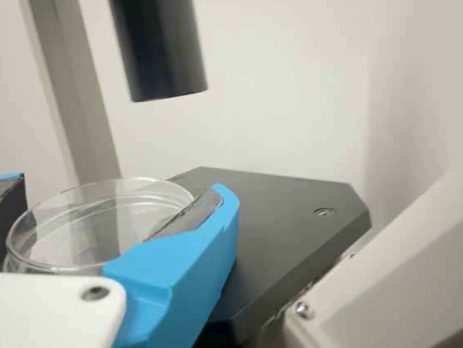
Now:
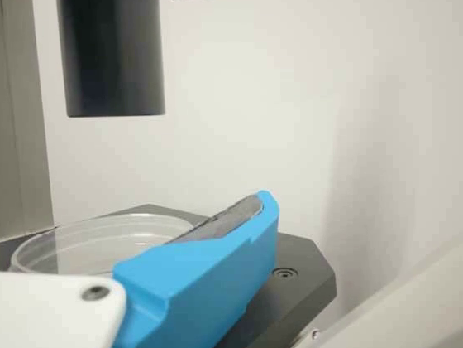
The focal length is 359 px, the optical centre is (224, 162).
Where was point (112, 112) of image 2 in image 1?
moved
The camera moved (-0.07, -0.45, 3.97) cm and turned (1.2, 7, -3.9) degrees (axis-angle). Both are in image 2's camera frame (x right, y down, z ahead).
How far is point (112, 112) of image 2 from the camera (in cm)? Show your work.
Match in image 1: it moved, so can't triangulate
Depth by eye ≈ 14.6 cm
